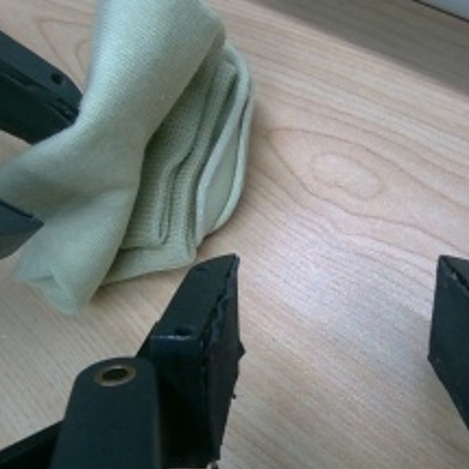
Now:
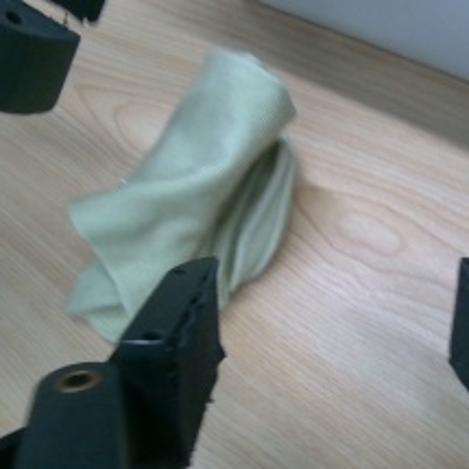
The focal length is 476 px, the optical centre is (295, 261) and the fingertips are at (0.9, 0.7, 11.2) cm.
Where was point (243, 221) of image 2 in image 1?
[202, 165]
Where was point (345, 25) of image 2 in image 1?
out of view
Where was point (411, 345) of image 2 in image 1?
[387, 294]
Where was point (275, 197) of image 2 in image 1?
[235, 135]
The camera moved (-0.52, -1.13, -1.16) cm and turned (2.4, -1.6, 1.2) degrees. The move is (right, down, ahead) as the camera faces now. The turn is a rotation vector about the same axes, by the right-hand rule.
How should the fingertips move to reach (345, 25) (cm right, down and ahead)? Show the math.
In image 1: out of view, so can't triangulate
Estimated depth ≈ 18.6 cm
Right of the camera = (x - centre x) · depth / focal length = (345 - 295) · 18.6 / 476 = 2.0 cm
Down from the camera = (y - centre y) · depth / focal length = (25 - 261) · 18.6 / 476 = -9.2 cm
Offset = (right, down, depth) - fingertips = (2.0, -9.2, 18.6) - (0.9, 0.7, 11.2) = (1.1, -9.9, 7.4) cm
Is that point where the fingertips would close? no
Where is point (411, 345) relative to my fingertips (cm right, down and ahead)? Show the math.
In image 1: (387, 294)
Lens distortion: small
Without the rotation = (387, 294) rotated by (-2.4, 1.6, -1.2) degrees = (402, 312)
Shift in y = 312 - 345 = -33 px
Pixels from centre = 312 - 261 = 51 px
Depth = (focal length · move down - pixels from centre · move ahead) / shift = (476 · (-1.13) - 51 · (-1.16)) / (-33) = (-537.88 - (-59.16)) / (-33) = -478.72 / (-33) = 14.5 cm
Right of the camera = (x - centre x) · depth / focal length = (411 - 295) · 14.5 / 476 = 3.5 cm
Down from the camera = (y - centre y) · depth / focal length = (345 - 261) · 14.5 / 476 = 2.6 cm
Offset = (right, down, depth) - fingertips = (3.5, 2.6, 14.5) - (0.9, 0.7, 11.2) = (2.6, 1.9, 3.3) cm
Is that point where the fingertips would close? no
